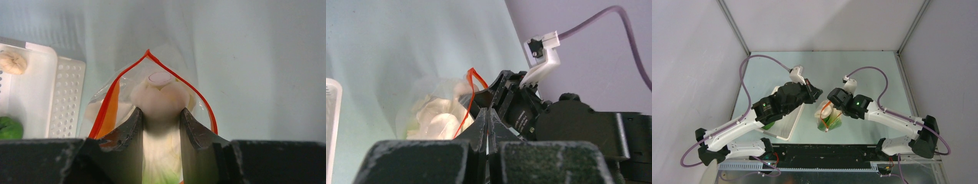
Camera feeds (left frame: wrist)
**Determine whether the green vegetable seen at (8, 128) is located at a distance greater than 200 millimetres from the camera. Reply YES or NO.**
YES.

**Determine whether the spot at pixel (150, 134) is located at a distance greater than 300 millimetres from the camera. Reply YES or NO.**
NO.

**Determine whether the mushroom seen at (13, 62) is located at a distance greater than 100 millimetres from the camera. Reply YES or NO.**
YES.

